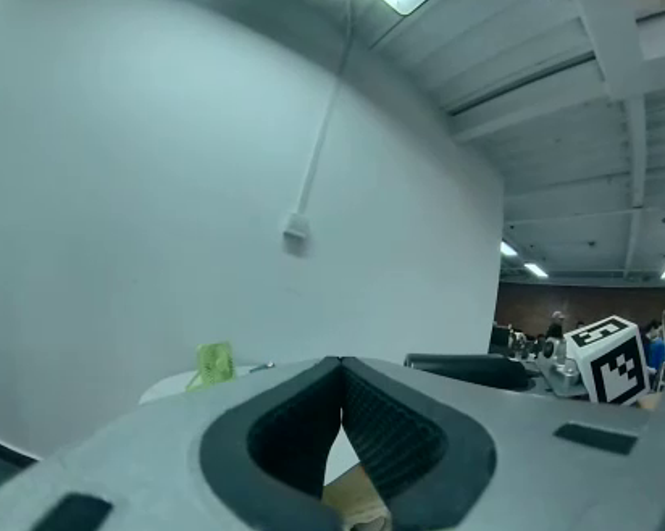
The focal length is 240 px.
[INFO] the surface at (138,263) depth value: 73 cm
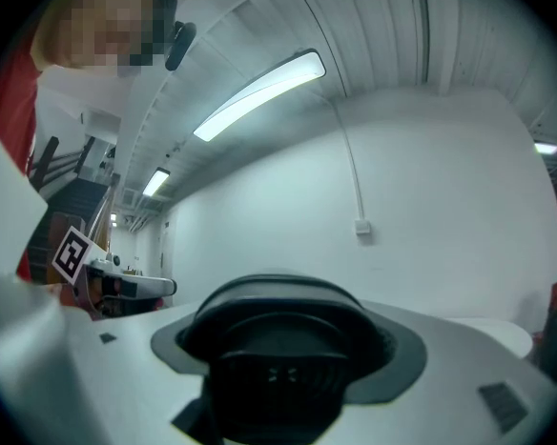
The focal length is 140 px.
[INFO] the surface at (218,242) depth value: 162 cm
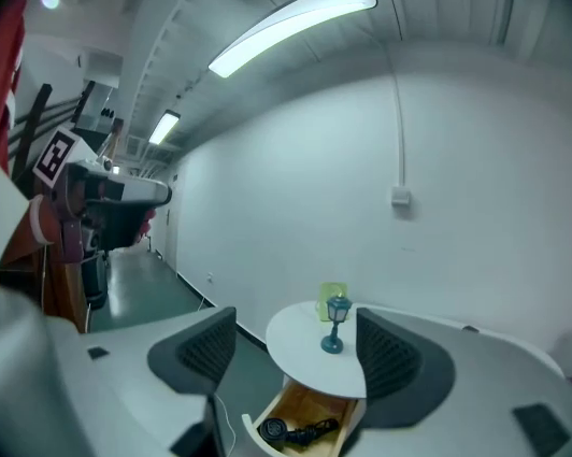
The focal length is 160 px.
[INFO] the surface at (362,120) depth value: 86 cm
